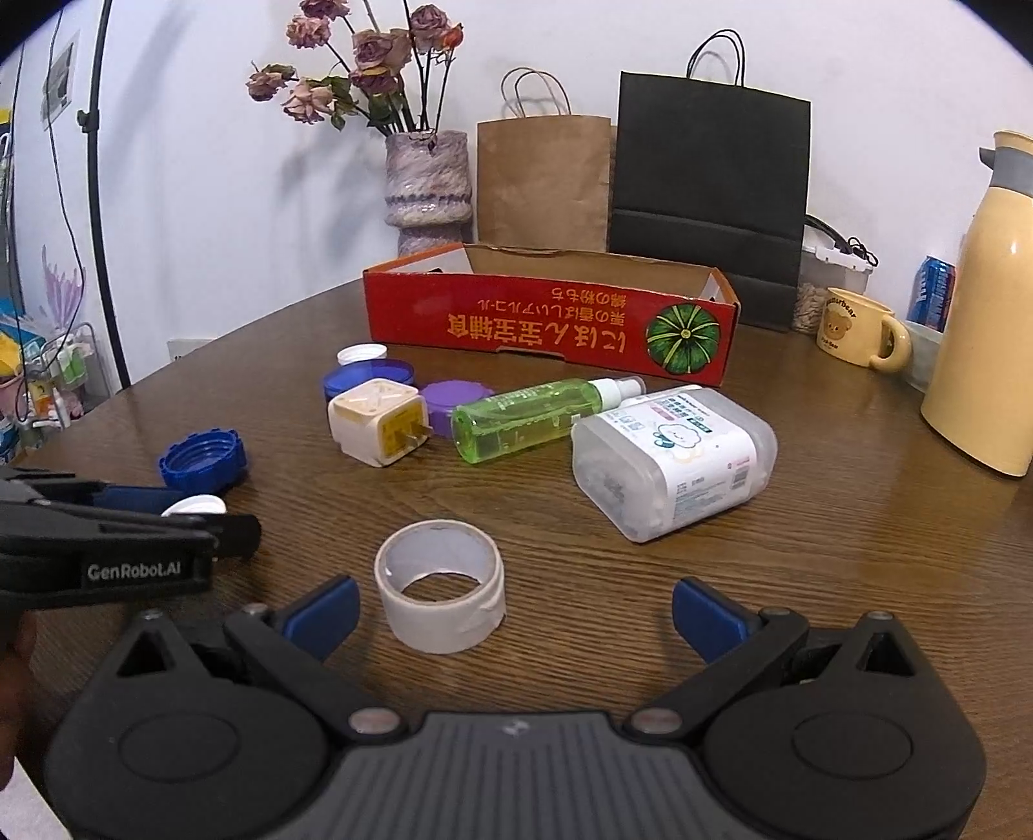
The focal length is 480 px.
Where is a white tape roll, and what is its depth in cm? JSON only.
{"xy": [436, 546], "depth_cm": 17.9}
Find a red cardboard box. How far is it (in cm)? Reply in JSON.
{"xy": [604, 310], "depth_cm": 35.9}
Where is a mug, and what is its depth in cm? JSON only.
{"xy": [855, 322], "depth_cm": 44.4}
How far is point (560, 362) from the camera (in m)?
0.397
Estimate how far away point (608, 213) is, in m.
0.589
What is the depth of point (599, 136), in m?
0.547
